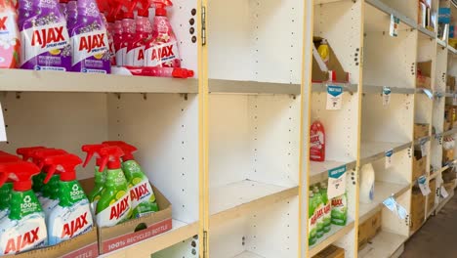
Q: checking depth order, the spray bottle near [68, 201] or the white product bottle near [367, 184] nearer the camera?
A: Closer: the spray bottle
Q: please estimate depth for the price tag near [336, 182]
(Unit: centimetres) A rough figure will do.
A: Roughly 280 centimetres from the viewpoint.
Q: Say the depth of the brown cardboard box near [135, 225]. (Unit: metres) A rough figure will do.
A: It's about 1.71 metres away.
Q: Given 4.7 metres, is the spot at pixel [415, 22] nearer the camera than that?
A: yes
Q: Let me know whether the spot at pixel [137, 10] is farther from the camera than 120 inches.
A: no
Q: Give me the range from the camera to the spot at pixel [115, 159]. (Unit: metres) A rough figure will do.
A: 1.73 metres, roughly.
